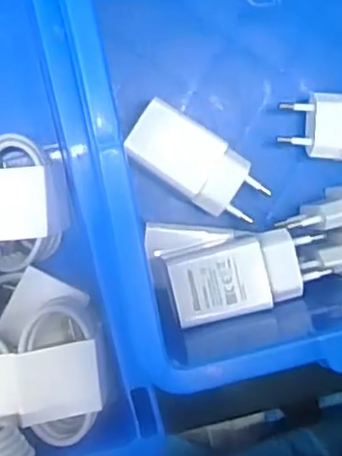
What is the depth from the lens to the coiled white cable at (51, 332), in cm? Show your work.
Opposite edges: (51, 301), (76, 443)
Real size across the line of sight ≈ 6.9 cm
Size in the image = √((76 - 51)² + (443 - 301)²) = 144 px
Focal length ≈ 670 px
Depth = focal length · real size / size in the image = 670 · 6.9 / 144 = 32.1 cm
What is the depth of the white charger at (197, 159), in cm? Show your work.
Opposite edges: (129, 132), (253, 223)
Real size across the line of sight ≈ 8.0 cm
Size in the image = √((253 - 129)² + (223 - 132)²) = 154 px
Depth = focal length · real size / size in the image = 670 · 8.0 / 154 = 34.8 cm
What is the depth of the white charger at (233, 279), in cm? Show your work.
Opposite edges: (171, 293), (299, 262)
Real size across the line of sight ≈ 6.6 cm
Size in the image = √((299 - 171)² + (293 - 262)²) = 132 px
Depth = focal length · real size / size in the image = 670 · 6.6 / 132 = 33.5 cm
